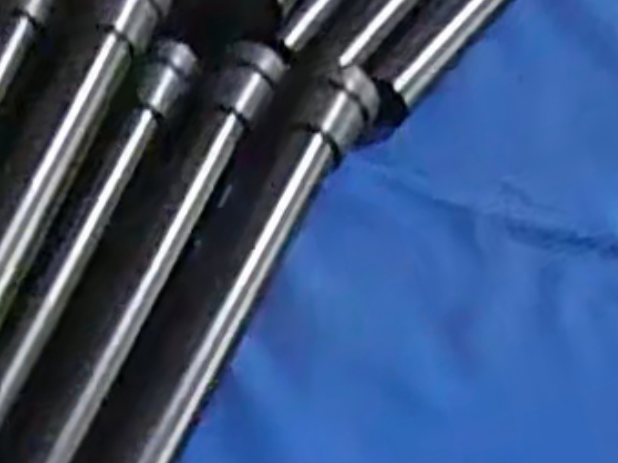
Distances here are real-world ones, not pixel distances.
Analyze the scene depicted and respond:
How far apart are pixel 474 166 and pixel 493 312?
7.1 centimetres

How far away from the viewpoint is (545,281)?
0.471m

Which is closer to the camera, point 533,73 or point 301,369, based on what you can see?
point 301,369

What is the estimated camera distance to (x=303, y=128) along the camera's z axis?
48.0 centimetres

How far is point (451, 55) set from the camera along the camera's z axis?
20.92 inches

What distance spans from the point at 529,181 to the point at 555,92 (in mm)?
49

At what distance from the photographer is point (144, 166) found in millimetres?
467

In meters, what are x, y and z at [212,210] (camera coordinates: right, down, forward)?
(-0.036, -0.008, 0.457)

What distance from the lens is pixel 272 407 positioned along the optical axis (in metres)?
0.430

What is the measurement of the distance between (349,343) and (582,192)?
0.402 feet

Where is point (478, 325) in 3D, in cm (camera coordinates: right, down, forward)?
(6.3, 3.5, 46.1)

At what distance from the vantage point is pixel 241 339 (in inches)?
17.15

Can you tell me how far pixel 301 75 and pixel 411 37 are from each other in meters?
0.062

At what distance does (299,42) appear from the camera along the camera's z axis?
51.4 cm

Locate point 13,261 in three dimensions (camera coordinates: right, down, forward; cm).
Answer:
(-10.2, 1.0, 41.5)

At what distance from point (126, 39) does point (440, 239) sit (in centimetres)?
14.3

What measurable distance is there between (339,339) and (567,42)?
0.185 meters

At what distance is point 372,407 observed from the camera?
0.442 meters

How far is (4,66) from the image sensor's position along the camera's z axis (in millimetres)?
453

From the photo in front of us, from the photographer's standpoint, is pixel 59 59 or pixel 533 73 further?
pixel 533 73
